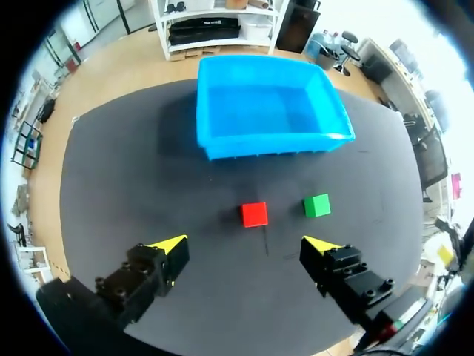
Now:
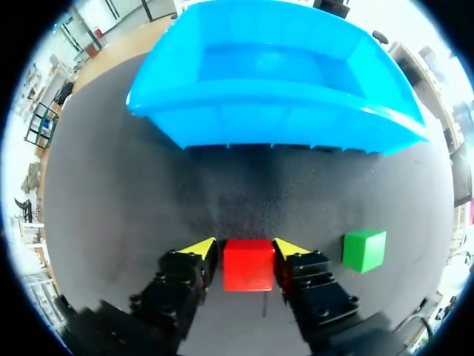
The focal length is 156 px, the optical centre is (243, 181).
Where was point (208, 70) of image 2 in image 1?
[216, 110]
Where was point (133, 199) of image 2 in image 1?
[181, 191]
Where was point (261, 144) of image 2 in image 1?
[252, 155]
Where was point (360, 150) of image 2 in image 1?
[308, 151]
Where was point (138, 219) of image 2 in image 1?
[185, 203]
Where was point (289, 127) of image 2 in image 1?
[266, 147]
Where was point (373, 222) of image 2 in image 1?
[322, 190]
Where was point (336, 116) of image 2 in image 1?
[286, 141]
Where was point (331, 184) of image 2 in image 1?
[292, 172]
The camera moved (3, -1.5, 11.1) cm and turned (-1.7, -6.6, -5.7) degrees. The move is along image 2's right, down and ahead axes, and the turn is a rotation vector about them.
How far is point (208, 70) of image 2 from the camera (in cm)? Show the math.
In image 1: (216, 110)
Lens distortion: too large to triangulate
Depth ≈ 13.0 cm
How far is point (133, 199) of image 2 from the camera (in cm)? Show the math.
In image 1: (181, 191)
Lens distortion: too large to triangulate
Depth ≈ 11.1 cm
